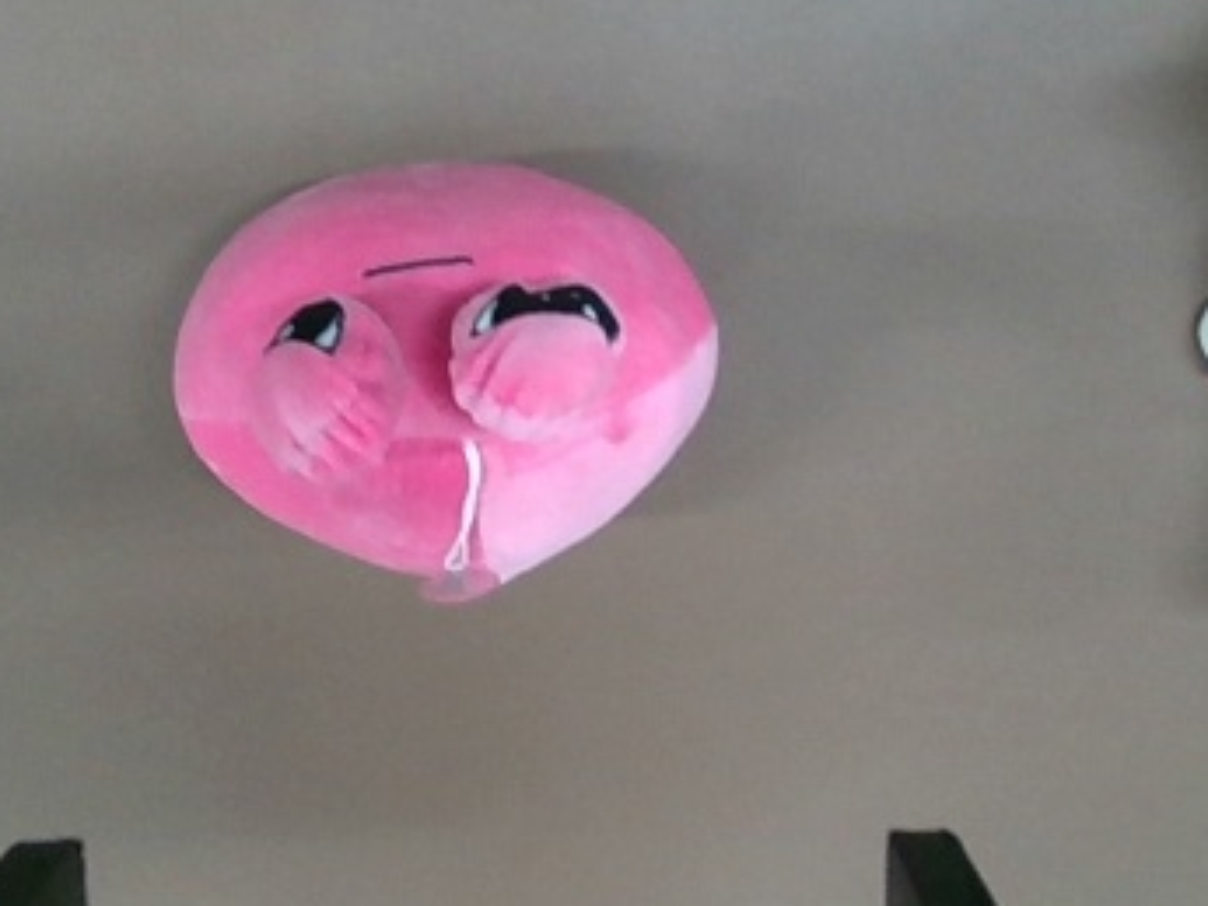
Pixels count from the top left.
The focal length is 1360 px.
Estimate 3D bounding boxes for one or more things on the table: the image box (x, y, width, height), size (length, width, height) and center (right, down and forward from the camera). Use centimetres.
- pink plush toy: [175, 164, 543, 438], [16.2, 14.2, 19.5], [-5.4, -3.1, 45.5] cm

